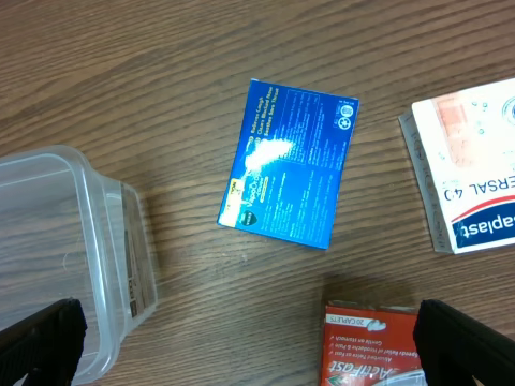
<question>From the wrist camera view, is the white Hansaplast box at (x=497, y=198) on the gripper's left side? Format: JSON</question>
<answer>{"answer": false}</answer>
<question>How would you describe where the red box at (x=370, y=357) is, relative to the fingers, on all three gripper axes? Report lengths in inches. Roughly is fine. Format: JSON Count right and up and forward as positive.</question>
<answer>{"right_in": 3, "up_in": -5, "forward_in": 4}</answer>
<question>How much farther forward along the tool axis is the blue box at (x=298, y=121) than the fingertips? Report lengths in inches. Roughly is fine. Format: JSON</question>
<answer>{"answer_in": 7}</answer>
